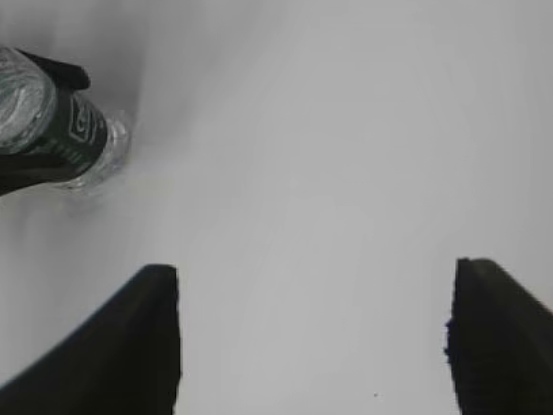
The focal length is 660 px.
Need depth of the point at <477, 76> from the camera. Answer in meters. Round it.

about 0.39 metres

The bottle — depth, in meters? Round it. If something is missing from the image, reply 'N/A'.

about 0.36 metres

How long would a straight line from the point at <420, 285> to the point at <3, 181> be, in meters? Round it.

about 0.25 metres

